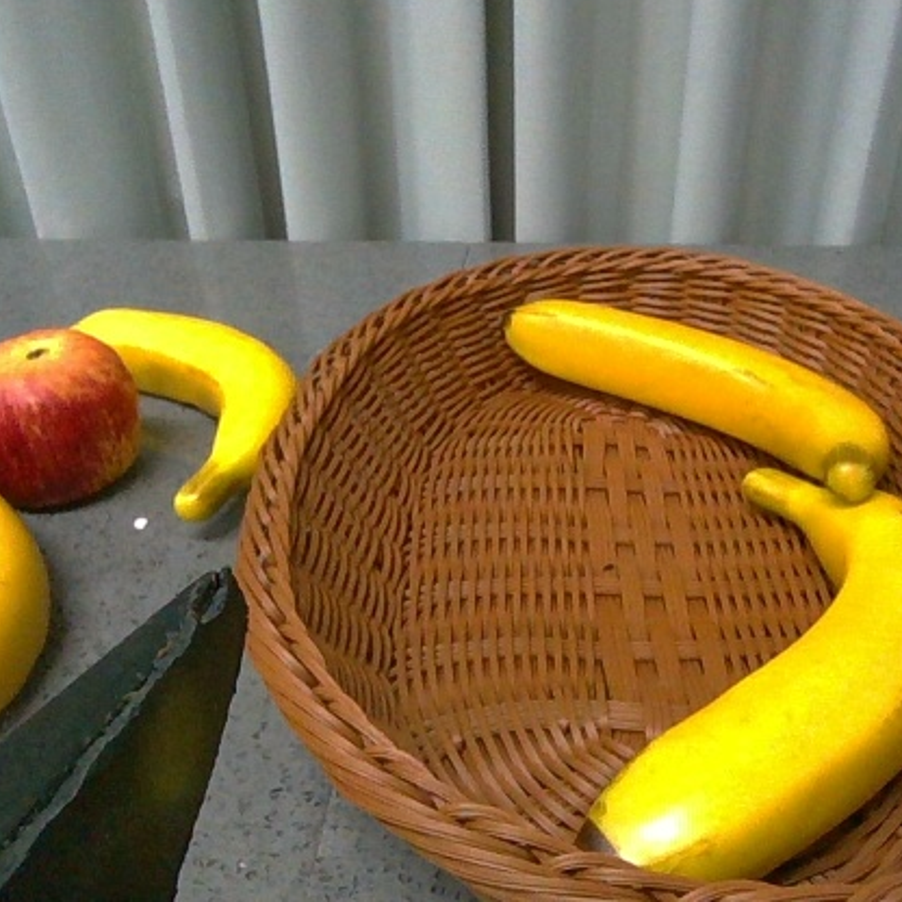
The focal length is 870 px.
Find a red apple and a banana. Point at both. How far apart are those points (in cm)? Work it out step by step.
Red apple: at (50, 402), depth ≈ 34.5 cm
Banana: at (701, 376), depth ≈ 37.3 cm
Offset in the image plane ≈ 26.8 cm
Depth offset = 37.3 - 34.5 = 2.8 cm
Total distance = √(offset in the image plane² + depth offset²) = √(26.8² + 2.8²) = 26.9 cm
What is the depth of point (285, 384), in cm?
39.0
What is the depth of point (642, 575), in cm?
31.5
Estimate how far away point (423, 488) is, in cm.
36.1
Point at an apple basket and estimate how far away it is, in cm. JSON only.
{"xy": [508, 567], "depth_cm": 32.0}
